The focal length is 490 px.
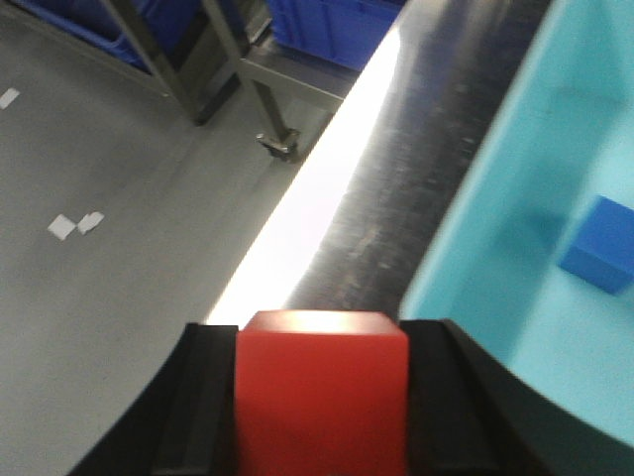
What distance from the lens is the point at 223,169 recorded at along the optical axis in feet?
4.166

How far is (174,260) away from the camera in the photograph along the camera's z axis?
1.177 metres

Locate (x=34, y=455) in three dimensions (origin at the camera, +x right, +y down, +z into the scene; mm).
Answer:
(-586, 486, 1022)

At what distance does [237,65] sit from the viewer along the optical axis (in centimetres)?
97.0

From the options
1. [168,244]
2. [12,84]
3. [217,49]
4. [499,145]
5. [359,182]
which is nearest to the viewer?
[499,145]

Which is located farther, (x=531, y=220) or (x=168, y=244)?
(x=168, y=244)

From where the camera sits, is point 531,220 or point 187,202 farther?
point 187,202

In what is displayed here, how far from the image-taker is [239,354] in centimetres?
9.3

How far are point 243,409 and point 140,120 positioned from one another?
4.707ft

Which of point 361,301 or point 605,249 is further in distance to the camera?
point 361,301

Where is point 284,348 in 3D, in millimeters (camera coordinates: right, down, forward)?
(-6, 24, 91)

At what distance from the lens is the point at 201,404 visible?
3.38 inches

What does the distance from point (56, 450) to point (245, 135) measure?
0.835 meters

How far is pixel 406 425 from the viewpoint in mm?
92

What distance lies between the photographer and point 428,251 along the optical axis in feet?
1.012

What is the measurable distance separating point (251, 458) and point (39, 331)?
125.9 centimetres

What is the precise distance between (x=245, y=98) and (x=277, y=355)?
4.415ft

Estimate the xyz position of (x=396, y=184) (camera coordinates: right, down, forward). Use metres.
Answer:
(0.055, -0.025, 0.335)

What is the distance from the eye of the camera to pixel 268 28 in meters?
0.963

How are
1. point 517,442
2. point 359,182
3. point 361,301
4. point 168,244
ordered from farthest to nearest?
1. point 168,244
2. point 359,182
3. point 361,301
4. point 517,442

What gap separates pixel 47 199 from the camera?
1326 mm

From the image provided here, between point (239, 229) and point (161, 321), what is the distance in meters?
0.272

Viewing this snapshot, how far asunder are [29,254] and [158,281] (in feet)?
1.237
